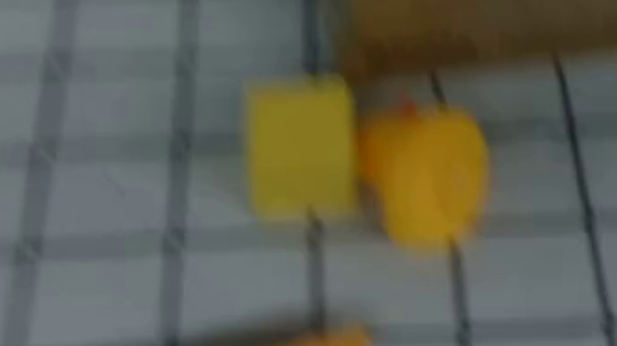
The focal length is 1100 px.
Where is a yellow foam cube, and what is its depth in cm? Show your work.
Pixel: (301, 121)
Endpoints: (299, 83), (304, 216)
Size in pixels = √((304 − 299)² + (216 − 83)²) = 133 px
Physical size ≈ 4.6 cm
Distance from the camera = focal length × physical size / size in pixels = 1100 × 4.6 / 133 = 38.0 cm
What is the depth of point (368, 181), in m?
0.38
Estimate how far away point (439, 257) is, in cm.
38.2
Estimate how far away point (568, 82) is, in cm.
42.9
